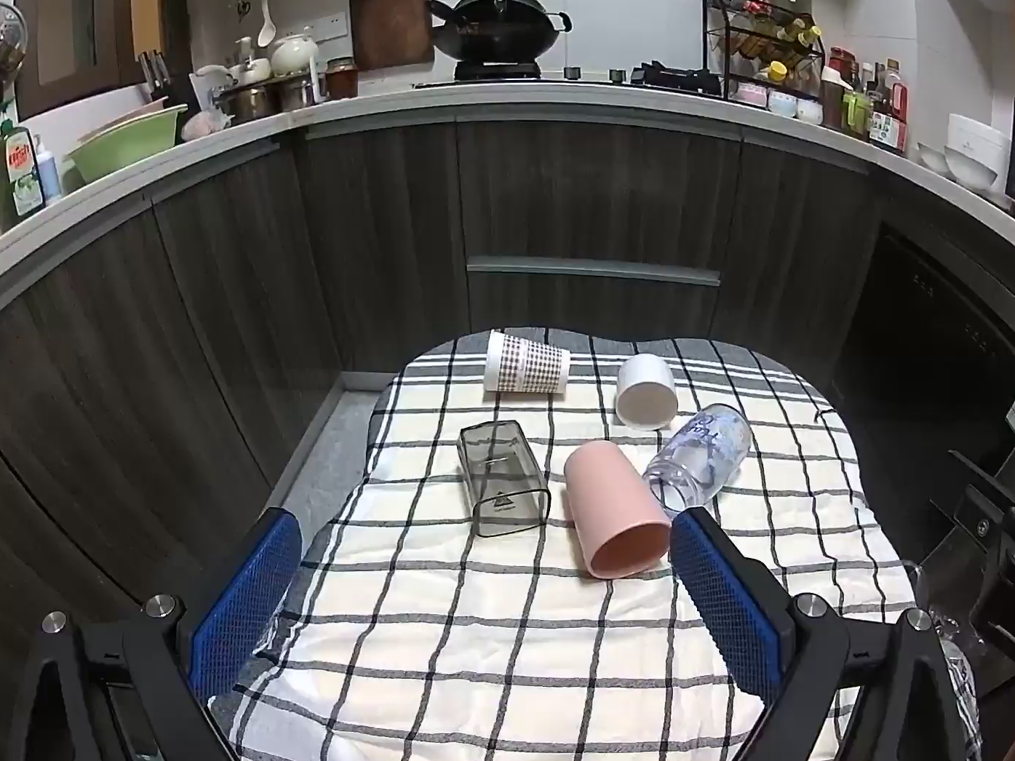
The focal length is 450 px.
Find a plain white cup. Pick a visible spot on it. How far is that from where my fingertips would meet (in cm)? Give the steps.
Where the fingertips would meet: pixel (484, 501), depth ≈ 13.1 cm
Plain white cup: pixel (645, 388), depth ≈ 44.1 cm
Forward = object depth - fingertip depth = 44.1 - 13.1 = 31.0 cm
Right of the fingertips ≈ 16.5 cm
Down from the fingertips ≈ -3.1 cm
Straight-line distance = sqrt(forward^2 + right^2 + down^2) = sqrt(31.0^2 + 16.5^2 + (-3.1)^2) = 35.3 cm
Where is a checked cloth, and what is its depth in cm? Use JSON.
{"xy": [444, 680], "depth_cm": 27.5}
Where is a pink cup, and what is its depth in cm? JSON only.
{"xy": [621, 526], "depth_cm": 30.3}
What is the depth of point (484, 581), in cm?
34.4
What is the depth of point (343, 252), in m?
1.016
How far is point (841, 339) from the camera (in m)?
0.901
